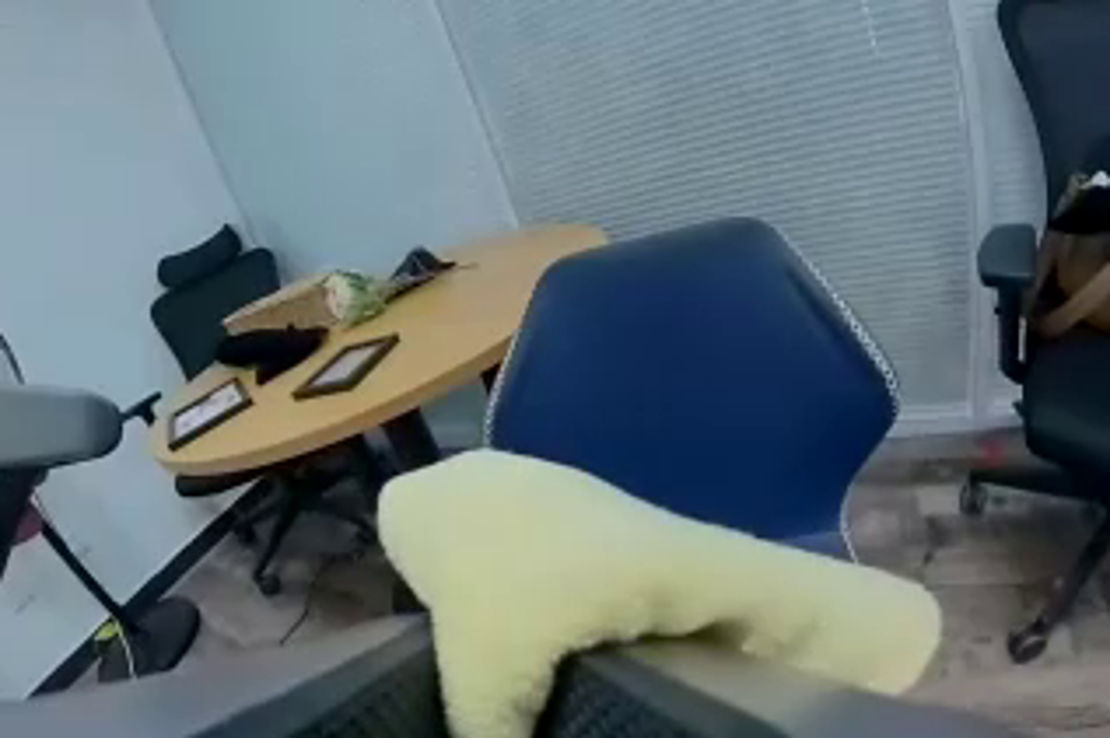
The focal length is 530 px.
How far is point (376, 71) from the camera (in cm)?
132.5
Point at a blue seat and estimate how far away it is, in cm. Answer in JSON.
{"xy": [695, 369], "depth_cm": 55.7}
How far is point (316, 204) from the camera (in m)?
1.659
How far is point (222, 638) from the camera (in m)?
1.375
